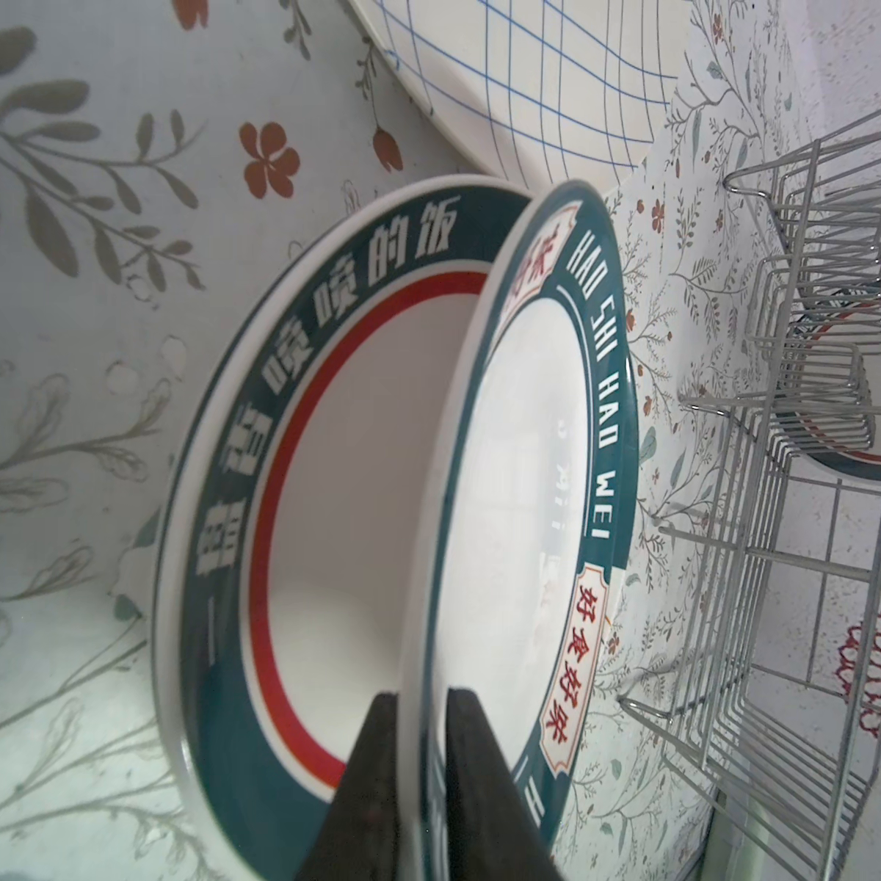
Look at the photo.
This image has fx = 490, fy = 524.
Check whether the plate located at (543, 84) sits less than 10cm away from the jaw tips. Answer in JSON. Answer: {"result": false}
